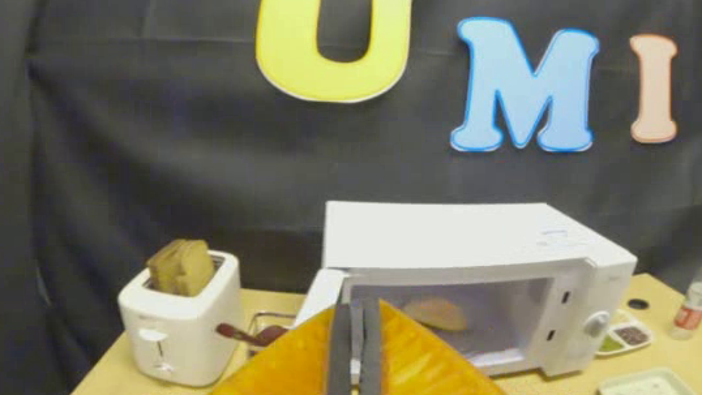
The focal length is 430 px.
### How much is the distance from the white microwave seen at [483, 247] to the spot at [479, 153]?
about 380 millimetres

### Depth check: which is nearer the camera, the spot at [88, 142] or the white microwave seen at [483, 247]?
the white microwave seen at [483, 247]

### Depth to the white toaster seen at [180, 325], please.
about 486 millimetres

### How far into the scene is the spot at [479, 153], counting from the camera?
about 865 millimetres

